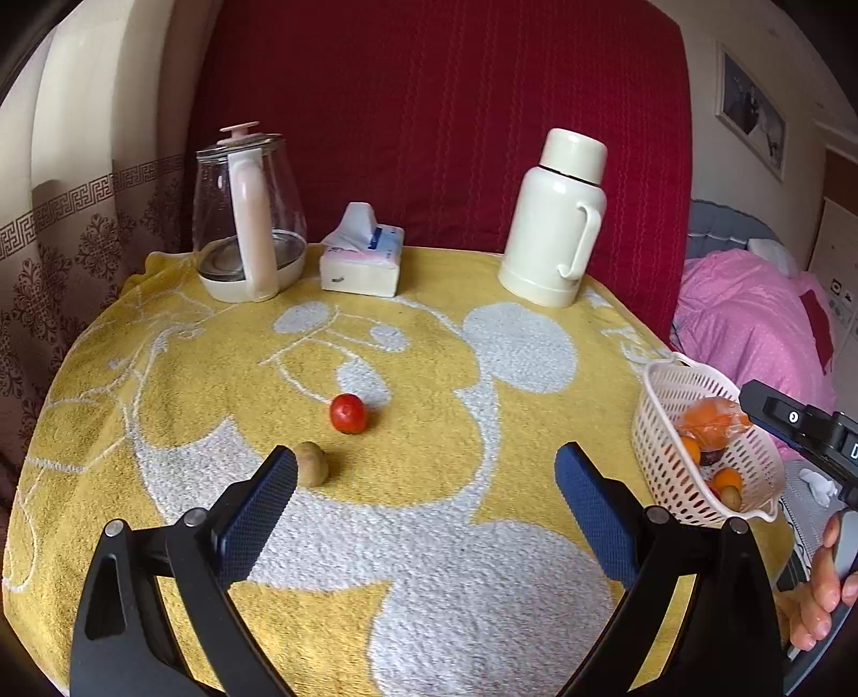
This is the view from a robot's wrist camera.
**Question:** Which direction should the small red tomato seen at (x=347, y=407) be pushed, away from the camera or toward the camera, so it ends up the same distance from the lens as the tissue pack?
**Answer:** Away from the camera.

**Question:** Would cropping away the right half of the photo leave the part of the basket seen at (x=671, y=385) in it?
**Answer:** No.

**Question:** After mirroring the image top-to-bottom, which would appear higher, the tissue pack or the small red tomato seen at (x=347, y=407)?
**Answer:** The small red tomato.

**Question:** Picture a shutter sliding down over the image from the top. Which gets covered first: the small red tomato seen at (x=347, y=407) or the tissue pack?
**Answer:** The tissue pack.

